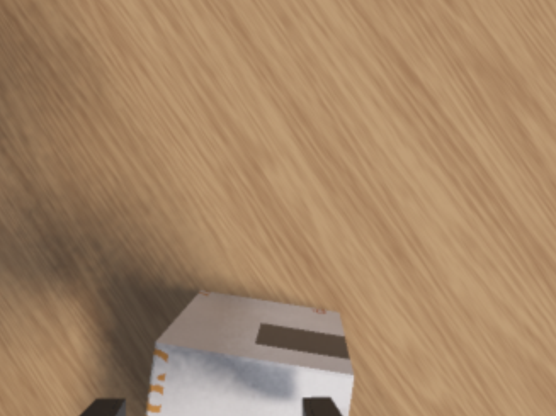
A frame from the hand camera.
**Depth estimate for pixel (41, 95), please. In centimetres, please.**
22.3 centimetres or so.

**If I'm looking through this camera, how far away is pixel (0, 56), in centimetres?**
22.3 centimetres from the camera.

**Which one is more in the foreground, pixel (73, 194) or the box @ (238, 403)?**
The box @ (238, 403), I think.

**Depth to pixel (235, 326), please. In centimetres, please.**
It's roughly 18.2 centimetres from the lens.

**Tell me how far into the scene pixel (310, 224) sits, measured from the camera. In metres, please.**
About 0.221 metres from the camera.

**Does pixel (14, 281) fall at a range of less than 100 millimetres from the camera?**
no

